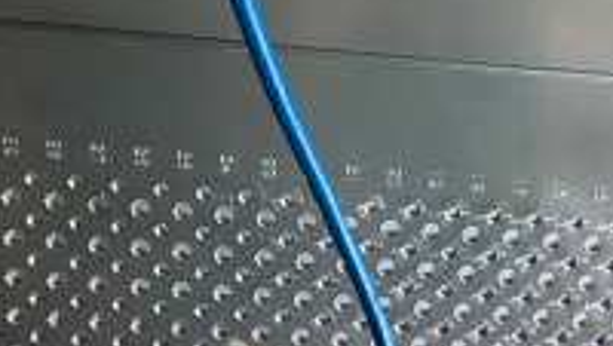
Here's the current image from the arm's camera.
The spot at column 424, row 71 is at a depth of forty-three centimetres.
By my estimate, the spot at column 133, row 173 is forty-five centimetres from the camera.
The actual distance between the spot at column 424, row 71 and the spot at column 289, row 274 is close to twelve centimetres.
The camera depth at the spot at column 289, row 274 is forty-five centimetres.
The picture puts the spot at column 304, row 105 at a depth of forty-four centimetres.
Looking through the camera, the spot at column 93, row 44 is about forty-four centimetres away.
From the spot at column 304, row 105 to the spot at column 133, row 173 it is nine centimetres.
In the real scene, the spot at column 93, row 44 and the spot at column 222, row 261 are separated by twelve centimetres, point to point.
